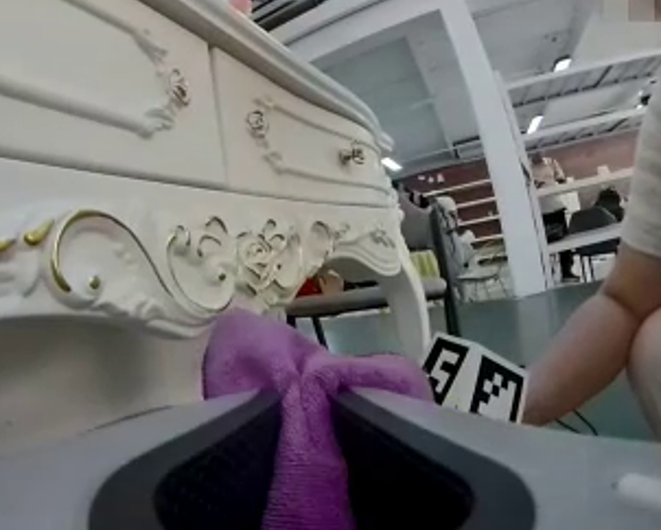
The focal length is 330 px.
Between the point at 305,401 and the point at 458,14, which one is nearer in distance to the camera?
the point at 305,401

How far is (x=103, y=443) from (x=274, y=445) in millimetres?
54

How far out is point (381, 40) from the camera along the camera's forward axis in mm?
2634

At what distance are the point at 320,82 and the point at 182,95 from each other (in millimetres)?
204

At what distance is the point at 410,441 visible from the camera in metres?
0.078

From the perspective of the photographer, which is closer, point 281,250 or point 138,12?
point 138,12

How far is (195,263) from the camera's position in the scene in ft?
0.549

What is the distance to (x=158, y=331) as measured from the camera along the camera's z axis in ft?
0.491

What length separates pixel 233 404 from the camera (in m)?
0.100

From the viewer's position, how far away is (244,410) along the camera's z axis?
0.319 ft

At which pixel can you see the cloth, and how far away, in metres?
[272, 360], 0.122 metres

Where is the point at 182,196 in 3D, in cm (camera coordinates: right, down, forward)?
(-8.2, -3.7, 16.9)

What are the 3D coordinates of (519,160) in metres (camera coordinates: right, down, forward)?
(1.427, -0.745, 2.232)

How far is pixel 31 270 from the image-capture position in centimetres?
8.9

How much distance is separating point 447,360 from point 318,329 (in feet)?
3.157

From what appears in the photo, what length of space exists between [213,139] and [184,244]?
85 millimetres

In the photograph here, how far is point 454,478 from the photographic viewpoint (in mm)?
62
